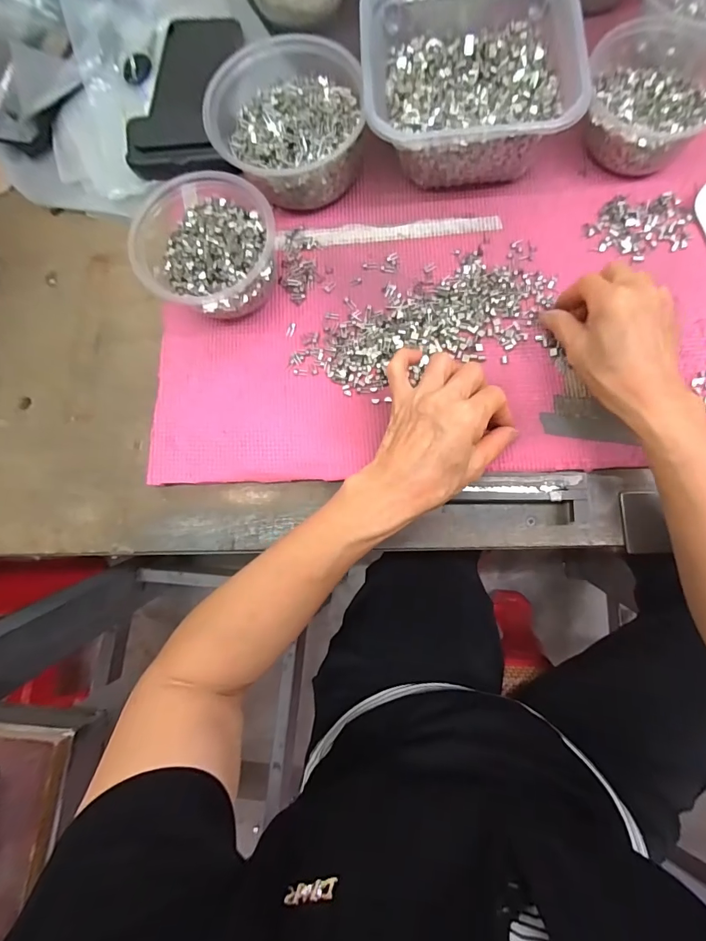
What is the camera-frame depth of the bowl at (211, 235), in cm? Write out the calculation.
Opposite edges: (128, 244), (276, 244)
Physical size across the line of sight ≈ 12.8 cm
Size in the image = 276 − 128 = 148 px
Focal length ≈ 430 px
Distance = focal length × physical size / size in the image = 430 × 12.8 / 148 = 37.2 cm
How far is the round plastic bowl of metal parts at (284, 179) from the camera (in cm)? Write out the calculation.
Opposite edges: (294, 33), (294, 211)
Physical size across the line of sight ≈ 15.9 cm
Size in the image = 211 − 33 = 178 px
Distance = focal length × physical size / size in the image = 430 × 15.9 / 178 = 38.4 cm
